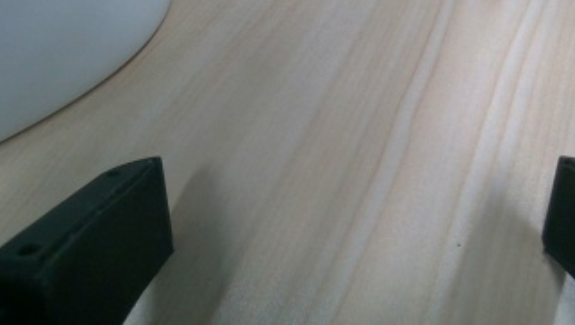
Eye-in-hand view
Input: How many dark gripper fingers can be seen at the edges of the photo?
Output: Two dark gripper fingers can be seen.
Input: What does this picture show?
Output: A close view of a light wood-grain surface between two dark gripper fingers, with part of a smooth, pale, curved object in the top left corner.
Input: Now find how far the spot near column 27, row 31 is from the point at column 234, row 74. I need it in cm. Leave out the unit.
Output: 5.3
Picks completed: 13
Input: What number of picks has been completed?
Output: 13 picks have been completed.
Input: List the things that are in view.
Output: A wood-grain surface, a pale curved object and the gripper's dark fingers are in view.
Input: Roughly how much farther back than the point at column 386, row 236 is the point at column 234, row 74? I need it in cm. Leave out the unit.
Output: 2.5
